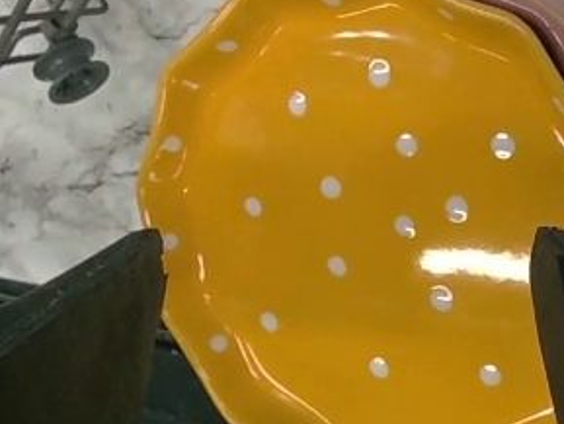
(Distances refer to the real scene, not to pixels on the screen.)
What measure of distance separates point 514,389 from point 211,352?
12.6 centimetres

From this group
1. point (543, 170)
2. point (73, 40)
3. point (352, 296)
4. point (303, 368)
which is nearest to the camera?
point (543, 170)

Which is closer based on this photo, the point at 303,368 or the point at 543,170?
the point at 543,170

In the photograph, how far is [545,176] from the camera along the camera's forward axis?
0.749 ft

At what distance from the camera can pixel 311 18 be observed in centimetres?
26.2

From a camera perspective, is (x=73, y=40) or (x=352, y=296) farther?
(x=73, y=40)

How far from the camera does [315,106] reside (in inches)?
10.79

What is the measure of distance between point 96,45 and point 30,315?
12.31 inches

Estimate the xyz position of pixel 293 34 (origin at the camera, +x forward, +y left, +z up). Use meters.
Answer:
(0.270, -0.004, 0.063)

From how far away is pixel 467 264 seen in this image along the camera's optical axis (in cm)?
25.5

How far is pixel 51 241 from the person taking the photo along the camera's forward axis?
47.7 cm

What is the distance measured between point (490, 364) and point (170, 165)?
0.476 feet

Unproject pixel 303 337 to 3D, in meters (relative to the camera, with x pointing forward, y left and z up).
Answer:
(0.306, -0.009, -0.048)

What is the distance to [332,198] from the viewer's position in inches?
11.02

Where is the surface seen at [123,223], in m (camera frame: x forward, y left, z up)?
(0.433, 0.085, -0.005)

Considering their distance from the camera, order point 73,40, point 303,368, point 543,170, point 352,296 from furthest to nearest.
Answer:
point 73,40 > point 303,368 > point 352,296 > point 543,170

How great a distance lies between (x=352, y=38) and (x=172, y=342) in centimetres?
24.7

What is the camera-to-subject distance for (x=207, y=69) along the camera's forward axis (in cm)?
28.9

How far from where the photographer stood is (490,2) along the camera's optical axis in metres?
0.22

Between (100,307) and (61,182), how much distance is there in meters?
0.35

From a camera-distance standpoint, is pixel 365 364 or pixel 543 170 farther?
pixel 365 364

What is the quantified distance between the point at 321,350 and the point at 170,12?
0.17 metres

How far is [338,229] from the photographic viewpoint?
28.2 centimetres
